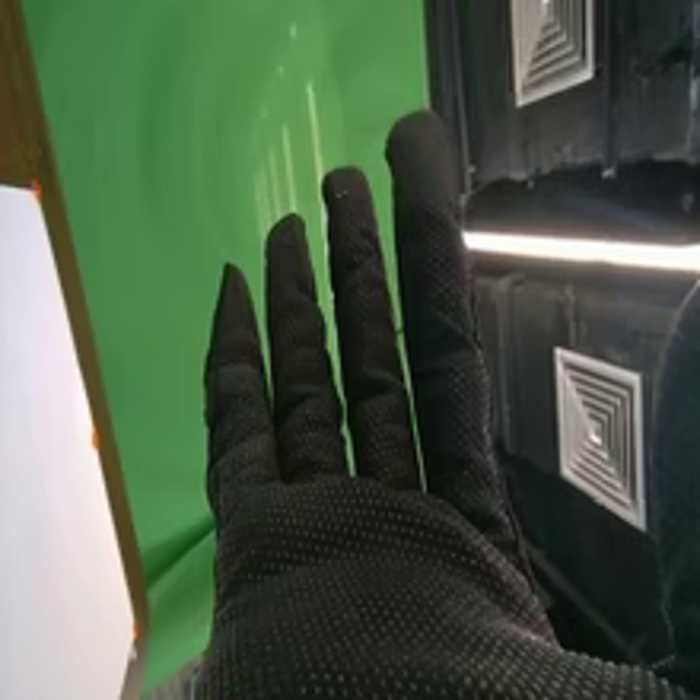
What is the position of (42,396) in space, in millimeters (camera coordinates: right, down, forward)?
(-270, 23, 314)

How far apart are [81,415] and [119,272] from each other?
2.871ft

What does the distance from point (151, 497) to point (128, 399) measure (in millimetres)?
202

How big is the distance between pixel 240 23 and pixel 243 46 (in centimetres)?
4.1

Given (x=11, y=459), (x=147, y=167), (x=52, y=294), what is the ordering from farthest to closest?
(x=147, y=167), (x=52, y=294), (x=11, y=459)

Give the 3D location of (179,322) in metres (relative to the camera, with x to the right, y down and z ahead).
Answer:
(-0.567, -0.051, 1.194)

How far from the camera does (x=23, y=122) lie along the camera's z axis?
35.9cm

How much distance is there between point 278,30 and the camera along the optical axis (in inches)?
48.88

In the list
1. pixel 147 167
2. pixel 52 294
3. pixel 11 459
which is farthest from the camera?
pixel 147 167

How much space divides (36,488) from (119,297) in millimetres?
974

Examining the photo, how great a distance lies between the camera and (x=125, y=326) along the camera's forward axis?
1135 mm

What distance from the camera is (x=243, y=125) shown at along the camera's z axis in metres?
1.22

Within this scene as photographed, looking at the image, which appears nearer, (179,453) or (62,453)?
(62,453)

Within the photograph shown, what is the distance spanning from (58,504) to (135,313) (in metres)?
0.95

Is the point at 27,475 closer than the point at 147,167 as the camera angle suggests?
Yes

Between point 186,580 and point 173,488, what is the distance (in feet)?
0.71

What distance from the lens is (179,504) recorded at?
124.2cm

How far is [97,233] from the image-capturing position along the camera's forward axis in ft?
3.55

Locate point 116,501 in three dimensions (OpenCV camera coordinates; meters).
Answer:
(-0.278, 0.101, 0.425)

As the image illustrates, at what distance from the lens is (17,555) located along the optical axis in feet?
0.82

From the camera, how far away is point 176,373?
1.21 metres

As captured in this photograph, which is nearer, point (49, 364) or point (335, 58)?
point (49, 364)

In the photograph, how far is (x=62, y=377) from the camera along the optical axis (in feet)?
1.15
